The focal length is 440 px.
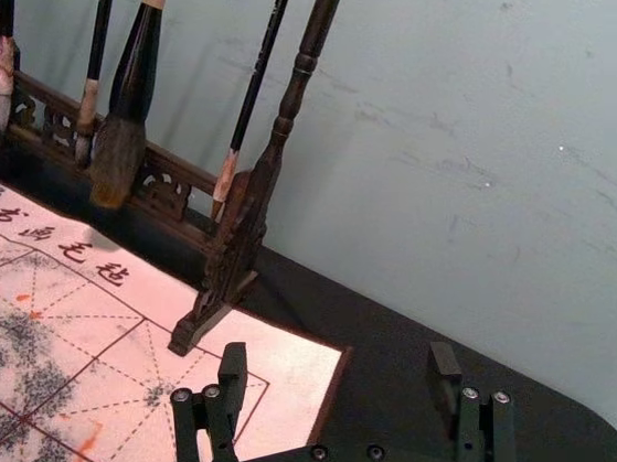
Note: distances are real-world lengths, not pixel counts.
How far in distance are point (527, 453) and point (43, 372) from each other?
337mm

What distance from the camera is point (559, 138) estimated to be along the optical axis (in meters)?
0.340

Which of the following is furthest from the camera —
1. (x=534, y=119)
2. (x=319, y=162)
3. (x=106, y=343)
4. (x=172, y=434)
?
(x=319, y=162)

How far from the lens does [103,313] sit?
30.2 centimetres

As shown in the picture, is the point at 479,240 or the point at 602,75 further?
the point at 479,240

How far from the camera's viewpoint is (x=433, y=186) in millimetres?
381

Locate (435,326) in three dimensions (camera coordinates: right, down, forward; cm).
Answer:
(12.3, 9.3, 42.1)

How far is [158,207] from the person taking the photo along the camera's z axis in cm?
32.6

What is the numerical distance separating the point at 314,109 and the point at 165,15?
17.1 centimetres

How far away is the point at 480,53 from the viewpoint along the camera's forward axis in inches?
13.30

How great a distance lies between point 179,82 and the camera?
425 millimetres

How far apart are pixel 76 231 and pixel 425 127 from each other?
12.05 inches

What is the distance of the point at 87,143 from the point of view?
325mm

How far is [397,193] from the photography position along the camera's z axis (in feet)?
1.285

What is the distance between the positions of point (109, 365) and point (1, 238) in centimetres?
14.6

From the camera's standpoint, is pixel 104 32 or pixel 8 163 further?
pixel 8 163

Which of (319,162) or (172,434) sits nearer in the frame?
(172,434)

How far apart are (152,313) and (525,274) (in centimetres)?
31.3

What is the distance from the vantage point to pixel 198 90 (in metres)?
0.422

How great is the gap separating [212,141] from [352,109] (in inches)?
5.80

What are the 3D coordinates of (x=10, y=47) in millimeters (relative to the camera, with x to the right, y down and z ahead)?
(-220, -136, 319)

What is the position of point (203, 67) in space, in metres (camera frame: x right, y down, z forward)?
(-0.100, -0.157, 0.413)

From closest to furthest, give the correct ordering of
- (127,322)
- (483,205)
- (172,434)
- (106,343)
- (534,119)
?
(172,434)
(106,343)
(127,322)
(534,119)
(483,205)
